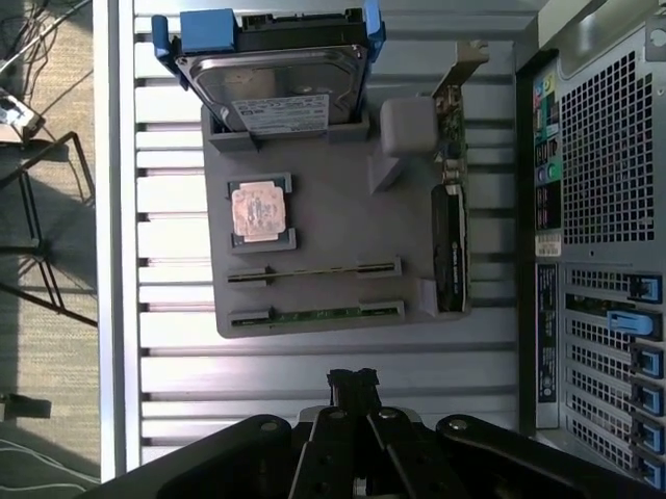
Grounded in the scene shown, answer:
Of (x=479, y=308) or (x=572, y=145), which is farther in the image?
(x=479, y=308)

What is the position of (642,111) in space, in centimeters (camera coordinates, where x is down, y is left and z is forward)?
(-8.1, -17.5, 22.8)

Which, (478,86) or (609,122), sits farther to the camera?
(478,86)

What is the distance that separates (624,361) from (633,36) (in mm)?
202

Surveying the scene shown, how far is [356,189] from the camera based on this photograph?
0.354m

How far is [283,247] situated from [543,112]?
239 millimetres

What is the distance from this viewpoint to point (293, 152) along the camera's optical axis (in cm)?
35.3

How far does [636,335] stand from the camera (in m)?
0.229

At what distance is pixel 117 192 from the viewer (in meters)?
0.363

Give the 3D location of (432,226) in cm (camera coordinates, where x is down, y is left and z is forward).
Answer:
(-2.3, -8.0, 32.7)

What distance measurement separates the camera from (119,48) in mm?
362

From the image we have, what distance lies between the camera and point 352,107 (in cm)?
29.2

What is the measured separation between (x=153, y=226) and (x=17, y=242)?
1.102m

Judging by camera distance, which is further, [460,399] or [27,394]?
[27,394]

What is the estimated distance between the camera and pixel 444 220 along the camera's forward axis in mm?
288

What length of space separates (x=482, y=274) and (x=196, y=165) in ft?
0.891

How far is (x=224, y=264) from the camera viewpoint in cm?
35.3
